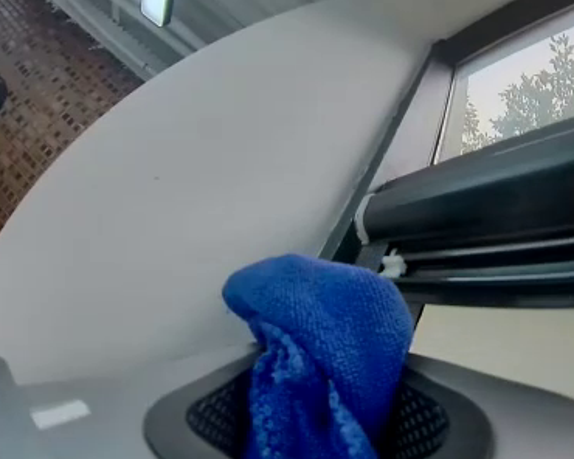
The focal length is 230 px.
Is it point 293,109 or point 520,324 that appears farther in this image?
point 293,109

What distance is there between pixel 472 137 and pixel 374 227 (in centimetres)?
46.9

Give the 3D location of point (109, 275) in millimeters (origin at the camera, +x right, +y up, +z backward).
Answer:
(-163, -40, -191)

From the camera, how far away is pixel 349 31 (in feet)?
1.35

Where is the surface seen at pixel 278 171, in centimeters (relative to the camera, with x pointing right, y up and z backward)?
(-1.1, 7.1, -28.3)

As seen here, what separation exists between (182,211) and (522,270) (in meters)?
0.28

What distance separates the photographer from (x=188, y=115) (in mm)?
246

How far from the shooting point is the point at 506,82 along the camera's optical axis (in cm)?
41.6

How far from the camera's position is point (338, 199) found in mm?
315

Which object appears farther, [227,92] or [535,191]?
[227,92]

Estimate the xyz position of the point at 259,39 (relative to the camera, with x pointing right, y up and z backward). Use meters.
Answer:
(-0.050, 0.291, -0.307)

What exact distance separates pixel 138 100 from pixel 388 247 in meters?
0.30

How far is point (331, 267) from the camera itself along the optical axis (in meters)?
0.09

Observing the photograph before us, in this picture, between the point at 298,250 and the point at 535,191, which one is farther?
the point at 298,250

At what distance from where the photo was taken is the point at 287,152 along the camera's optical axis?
293mm

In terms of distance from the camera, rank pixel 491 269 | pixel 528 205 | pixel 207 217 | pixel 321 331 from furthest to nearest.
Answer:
pixel 207 217 > pixel 491 269 > pixel 528 205 > pixel 321 331

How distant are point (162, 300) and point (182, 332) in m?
0.04

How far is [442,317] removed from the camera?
0.629 feet

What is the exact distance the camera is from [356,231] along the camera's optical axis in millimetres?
267

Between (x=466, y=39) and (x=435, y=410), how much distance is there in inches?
39.05

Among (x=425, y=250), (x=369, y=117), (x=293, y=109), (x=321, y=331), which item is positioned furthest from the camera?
(x=369, y=117)

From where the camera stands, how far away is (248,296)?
0.10m

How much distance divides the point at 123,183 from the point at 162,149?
52 millimetres
